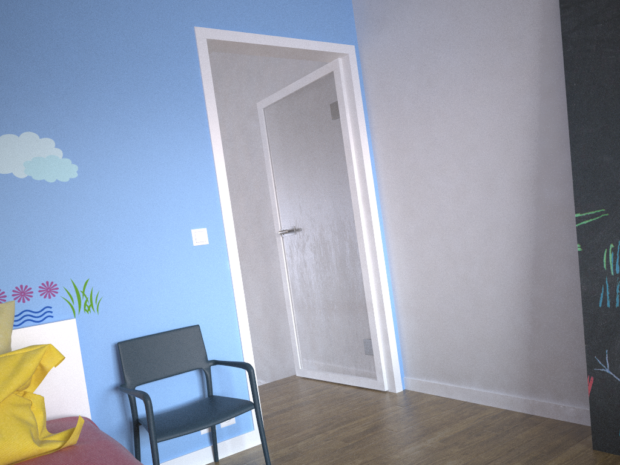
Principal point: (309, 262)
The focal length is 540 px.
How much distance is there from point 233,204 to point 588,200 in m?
3.34

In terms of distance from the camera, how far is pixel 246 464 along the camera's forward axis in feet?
8.19

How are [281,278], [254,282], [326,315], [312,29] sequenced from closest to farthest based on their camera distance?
[312,29], [326,315], [281,278], [254,282]

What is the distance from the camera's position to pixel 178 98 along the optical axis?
2.61m

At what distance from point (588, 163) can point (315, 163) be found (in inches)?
71.9

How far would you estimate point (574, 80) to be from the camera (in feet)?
7.04

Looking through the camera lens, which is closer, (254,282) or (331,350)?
(331,350)

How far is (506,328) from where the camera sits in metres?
2.67

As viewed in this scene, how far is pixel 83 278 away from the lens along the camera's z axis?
2.32m

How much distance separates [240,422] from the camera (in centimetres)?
270

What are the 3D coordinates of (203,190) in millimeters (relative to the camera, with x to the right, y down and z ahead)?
(-526, -355, 2655)

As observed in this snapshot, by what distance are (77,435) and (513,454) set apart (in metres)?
1.66

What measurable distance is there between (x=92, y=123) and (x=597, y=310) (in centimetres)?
226

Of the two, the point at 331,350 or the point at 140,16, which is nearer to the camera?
the point at 140,16

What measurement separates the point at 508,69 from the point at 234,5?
1.43 metres

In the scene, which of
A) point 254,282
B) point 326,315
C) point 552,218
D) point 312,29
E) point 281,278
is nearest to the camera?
point 552,218

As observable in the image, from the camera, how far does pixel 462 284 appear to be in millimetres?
2863

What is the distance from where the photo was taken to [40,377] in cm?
171

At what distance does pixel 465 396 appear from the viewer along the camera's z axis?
294 centimetres

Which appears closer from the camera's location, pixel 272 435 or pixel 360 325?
pixel 272 435

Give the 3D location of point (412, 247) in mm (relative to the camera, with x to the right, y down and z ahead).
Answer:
(598, -82, 3126)

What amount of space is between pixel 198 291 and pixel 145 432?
2.24 ft

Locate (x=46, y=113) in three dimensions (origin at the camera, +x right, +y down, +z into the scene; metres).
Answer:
(-1.12, -0.63, 2.27)
